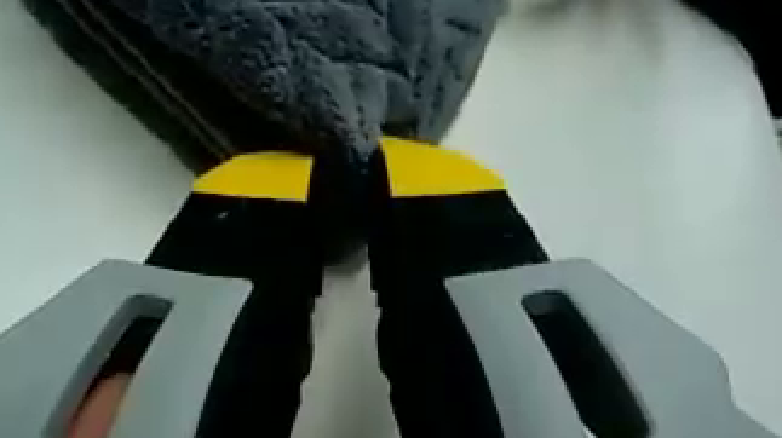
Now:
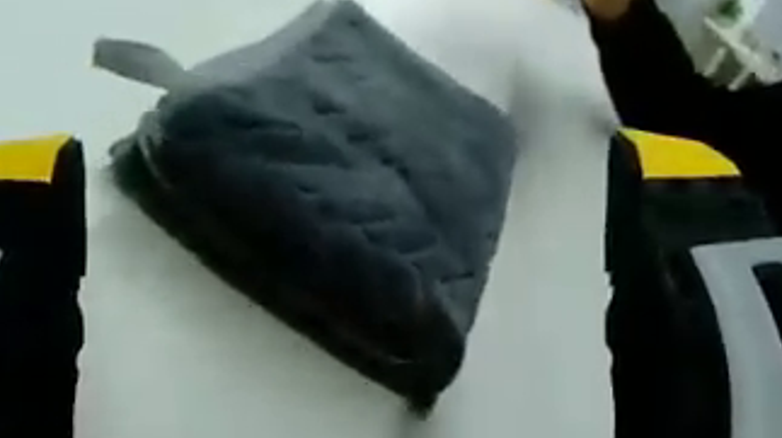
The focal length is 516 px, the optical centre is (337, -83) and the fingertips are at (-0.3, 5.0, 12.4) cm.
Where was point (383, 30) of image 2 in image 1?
out of view
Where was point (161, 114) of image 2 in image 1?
out of view
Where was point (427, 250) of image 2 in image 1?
[313, 3]
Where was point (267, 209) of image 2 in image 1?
out of view
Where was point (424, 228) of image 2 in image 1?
out of view
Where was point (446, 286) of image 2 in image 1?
[345, 68]
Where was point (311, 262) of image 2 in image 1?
[141, 13]
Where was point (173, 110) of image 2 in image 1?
out of view
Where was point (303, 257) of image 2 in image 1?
[134, 7]
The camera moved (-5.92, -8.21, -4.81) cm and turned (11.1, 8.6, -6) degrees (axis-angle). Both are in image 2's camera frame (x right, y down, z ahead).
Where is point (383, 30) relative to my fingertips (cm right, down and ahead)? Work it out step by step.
Same point in image 1: out of view, so can't triangulate
Depth ≈ 31.3 cm
Right of the camera ≈ 2.9 cm
Down from the camera ≈ 7.0 cm
From the fingertips = (right, down, depth) − fingertips = (2.9, 7.0, 31.3) − (-0.3, 5.0, 12.4) = (3.2, 2.0, 18.9) cm
Is that point where the fingertips would close? no
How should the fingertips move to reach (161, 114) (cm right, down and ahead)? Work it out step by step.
Same point in image 1: out of view, so can't triangulate
Depth ≈ 16.9 cm
Right of the camera ≈ -6.4 cm
Down from the camera ≈ 7.2 cm
From the fingertips = (right, down, depth) − fingertips = (-6.4, 7.2, 16.9) − (-0.3, 5.0, 12.4) = (-6.1, 2.2, 4.5) cm
Is that point where the fingertips would close? no
